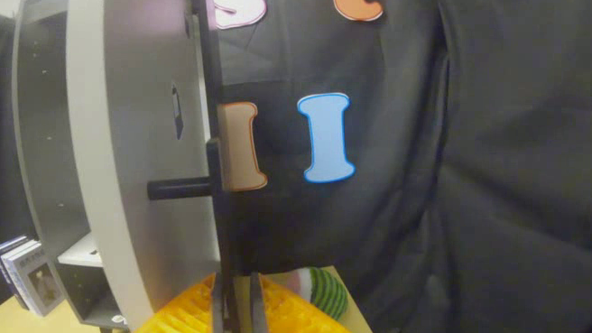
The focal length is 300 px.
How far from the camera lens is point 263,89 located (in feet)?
2.891

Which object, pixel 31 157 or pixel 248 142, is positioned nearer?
pixel 31 157

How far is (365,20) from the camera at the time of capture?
833 mm

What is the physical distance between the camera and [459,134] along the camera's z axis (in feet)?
2.833

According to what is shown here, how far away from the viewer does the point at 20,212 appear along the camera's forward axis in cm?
77.6

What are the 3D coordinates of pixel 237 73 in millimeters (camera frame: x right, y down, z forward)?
(-173, -334, 868)

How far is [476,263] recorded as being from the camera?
2.616 ft

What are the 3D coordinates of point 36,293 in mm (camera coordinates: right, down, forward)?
(-711, 443, 522)

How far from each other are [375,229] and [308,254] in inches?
10.23

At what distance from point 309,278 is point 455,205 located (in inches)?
22.06

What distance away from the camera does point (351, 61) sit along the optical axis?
2.842 ft

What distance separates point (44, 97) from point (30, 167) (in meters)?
0.174

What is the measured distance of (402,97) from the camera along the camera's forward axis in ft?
2.902

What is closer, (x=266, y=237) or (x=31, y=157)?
(x=31, y=157)

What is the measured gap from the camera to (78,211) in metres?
0.526

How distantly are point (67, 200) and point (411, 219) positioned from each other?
104.5 centimetres

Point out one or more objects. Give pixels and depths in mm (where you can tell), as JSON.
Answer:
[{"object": "long black handle bar", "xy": [213, 93]}, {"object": "pale shelf", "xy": [81, 252], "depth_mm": 456}, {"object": "short black post", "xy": [180, 188]}, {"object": "yellow ribbed rack", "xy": [184, 328]}, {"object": "shoe cabinet", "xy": [44, 120], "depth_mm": 420}]
